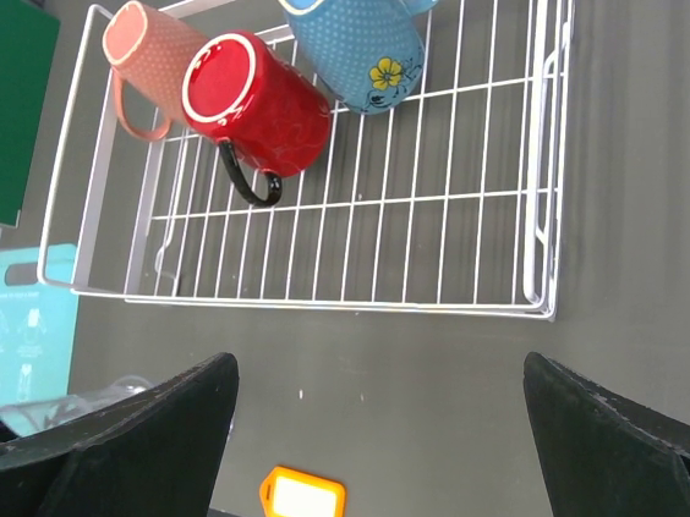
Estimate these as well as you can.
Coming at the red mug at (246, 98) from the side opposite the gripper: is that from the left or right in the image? left
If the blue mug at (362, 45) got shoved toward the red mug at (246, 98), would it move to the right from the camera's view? no
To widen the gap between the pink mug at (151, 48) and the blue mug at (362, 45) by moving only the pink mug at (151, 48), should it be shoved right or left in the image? left
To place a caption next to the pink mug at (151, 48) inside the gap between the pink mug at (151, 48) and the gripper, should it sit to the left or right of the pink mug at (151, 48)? right
